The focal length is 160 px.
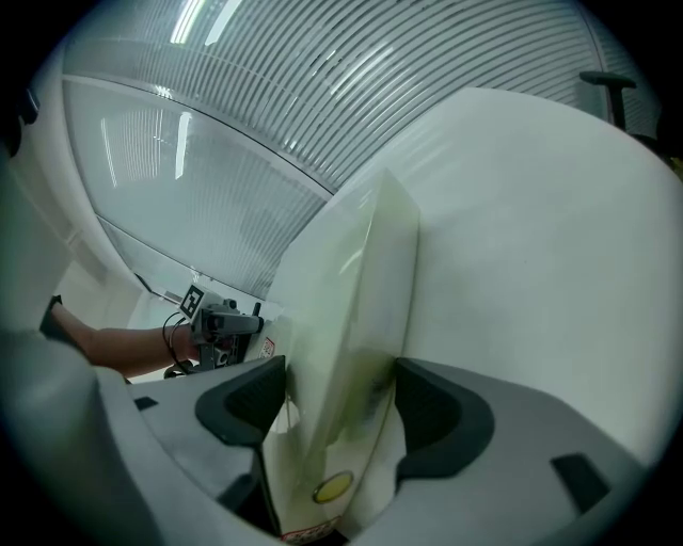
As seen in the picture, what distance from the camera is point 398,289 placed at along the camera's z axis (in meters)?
0.099

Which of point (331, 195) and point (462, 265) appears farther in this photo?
point (331, 195)

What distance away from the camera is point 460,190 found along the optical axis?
0.127 metres

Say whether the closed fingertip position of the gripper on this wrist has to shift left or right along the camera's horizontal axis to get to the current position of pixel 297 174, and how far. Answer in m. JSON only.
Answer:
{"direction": "left", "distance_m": 0.128}

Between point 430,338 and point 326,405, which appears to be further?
point 430,338

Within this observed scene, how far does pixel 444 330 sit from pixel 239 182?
2.196 ft

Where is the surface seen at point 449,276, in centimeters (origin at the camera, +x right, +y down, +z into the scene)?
(8.3, 0.1, 11.0)

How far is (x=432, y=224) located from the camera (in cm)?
14.2

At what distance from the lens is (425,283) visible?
12.4cm

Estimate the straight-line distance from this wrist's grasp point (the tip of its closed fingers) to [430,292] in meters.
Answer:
0.087

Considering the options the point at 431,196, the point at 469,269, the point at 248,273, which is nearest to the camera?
the point at 469,269

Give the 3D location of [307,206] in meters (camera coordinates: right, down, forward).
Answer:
(-0.122, -0.250, 0.547)

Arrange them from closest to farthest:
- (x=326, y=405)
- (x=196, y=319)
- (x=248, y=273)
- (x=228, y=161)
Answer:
(x=326, y=405) < (x=196, y=319) < (x=228, y=161) < (x=248, y=273)

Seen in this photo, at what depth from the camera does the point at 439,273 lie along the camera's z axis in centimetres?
11.8

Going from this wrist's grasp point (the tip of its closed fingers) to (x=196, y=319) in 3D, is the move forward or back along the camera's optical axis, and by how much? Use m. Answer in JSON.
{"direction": "forward", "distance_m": 0.106}

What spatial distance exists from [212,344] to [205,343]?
0.013 meters

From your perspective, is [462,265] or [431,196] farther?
[431,196]

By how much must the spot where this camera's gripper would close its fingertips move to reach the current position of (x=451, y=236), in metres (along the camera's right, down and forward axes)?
(0.102, -0.087, 0.014)

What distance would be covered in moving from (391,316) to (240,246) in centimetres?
86.0

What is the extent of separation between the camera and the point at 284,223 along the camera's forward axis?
24.16 inches

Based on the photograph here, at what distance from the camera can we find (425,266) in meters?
0.129

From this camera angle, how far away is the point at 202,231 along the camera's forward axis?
0.647 metres

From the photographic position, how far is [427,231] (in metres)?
0.143

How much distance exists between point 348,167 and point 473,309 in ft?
1.632

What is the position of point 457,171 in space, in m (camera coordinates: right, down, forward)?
(0.128, -0.116, 0.137)

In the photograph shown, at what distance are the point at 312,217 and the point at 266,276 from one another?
0.557m

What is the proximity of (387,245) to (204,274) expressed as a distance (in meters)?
1.374
